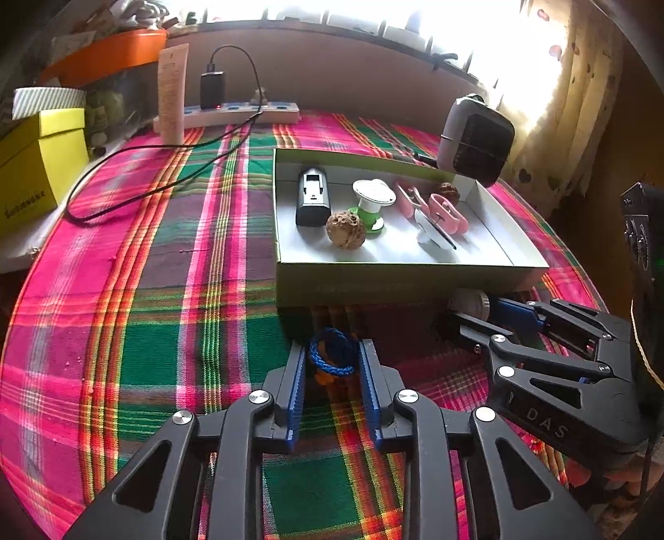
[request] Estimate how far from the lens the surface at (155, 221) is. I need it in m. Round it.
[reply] About 0.17m.
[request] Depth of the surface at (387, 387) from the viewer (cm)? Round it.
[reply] About 8cm.
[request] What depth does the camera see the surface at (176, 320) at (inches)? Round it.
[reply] About 5in.
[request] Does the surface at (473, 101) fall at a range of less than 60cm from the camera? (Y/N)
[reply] Y.
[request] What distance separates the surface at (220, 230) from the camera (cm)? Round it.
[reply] About 17cm.
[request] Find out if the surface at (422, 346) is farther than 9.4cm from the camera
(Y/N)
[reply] Y.
